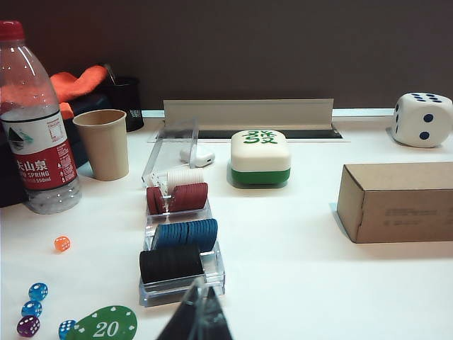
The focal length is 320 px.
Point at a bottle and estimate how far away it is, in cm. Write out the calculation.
Position in the image: (30, 116)
Edges: (5, 21), (56, 211)
Span in pixels = √((56 - 5)² + (211 - 21)²) = 197 px
Physical span ≈ 22.7 cm
Distance = focal length · physical span / span in pixels = 320 · 22.7 / 197 = 36.9 cm
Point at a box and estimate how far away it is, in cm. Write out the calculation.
Position in the image: (397, 202)
Edges: (394, 164), (395, 242)
Span in pixels = √((395 - 394)² + (242 - 164)²) = 78 px
Physical span ≈ 8.9 cm
Distance = focal length · physical span / span in pixels = 320 · 8.9 / 78 = 36.5 cm
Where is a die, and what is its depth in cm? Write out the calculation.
Position in the image: (422, 124)
Edges: (422, 93), (422, 146)
Span in pixels = 146 - 93 = 53 px
Physical span ≈ 10.1 cm
Distance = focal length · physical span / span in pixels = 320 · 10.1 / 53 = 61.0 cm
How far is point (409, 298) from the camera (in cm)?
29.0
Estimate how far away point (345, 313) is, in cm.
27.7
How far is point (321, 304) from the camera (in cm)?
28.6
